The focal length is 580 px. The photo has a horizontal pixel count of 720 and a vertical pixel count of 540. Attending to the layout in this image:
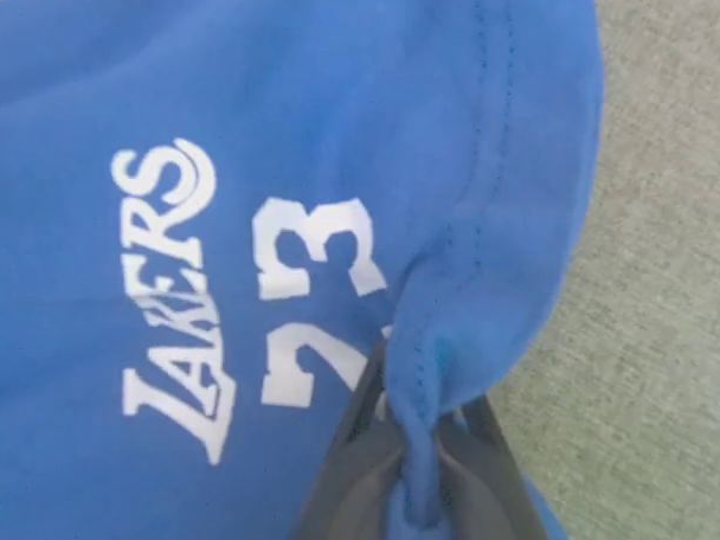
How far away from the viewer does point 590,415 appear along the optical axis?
107 millimetres

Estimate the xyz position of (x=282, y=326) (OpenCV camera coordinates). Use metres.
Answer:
(-0.014, 0.010, 0.106)

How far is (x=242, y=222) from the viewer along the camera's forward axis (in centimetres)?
11.1

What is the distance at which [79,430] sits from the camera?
0.107m

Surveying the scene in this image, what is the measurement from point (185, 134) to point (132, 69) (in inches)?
0.68

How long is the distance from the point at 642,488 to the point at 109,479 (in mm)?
98

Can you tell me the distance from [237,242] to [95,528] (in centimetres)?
5.7

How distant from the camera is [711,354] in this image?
0.348 ft

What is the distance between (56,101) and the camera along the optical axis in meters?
0.117

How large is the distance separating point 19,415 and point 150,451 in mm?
26

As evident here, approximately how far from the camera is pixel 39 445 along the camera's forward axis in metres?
0.107

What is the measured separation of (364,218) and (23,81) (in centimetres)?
7.5

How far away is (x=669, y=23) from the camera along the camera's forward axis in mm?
116

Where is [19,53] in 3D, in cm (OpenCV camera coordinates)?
(-6.8, -4.3, 12.2)

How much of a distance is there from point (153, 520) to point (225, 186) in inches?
2.43

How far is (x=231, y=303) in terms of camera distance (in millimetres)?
109

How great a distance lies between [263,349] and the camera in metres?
0.106

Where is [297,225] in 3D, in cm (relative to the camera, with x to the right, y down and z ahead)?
(-1.1, -0.8, 11.0)
